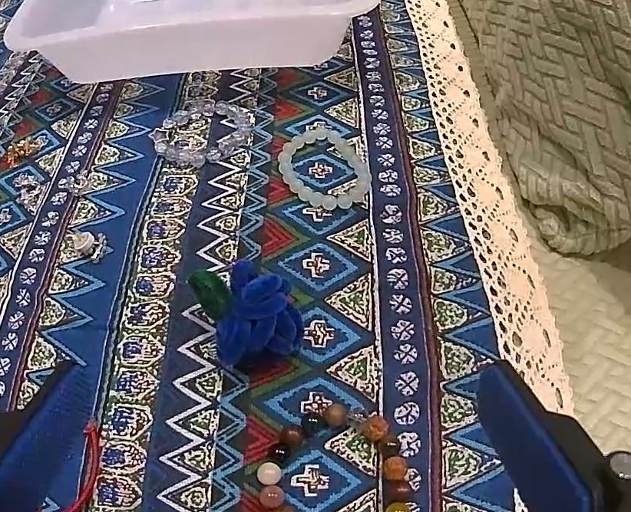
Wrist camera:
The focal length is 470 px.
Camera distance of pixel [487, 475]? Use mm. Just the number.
185
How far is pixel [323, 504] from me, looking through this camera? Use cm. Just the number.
18.3
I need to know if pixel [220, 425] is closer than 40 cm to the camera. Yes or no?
yes
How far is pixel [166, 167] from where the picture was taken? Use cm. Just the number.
28.8
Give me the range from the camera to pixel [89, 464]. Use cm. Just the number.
18.7
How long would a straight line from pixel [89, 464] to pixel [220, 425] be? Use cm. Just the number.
6.7
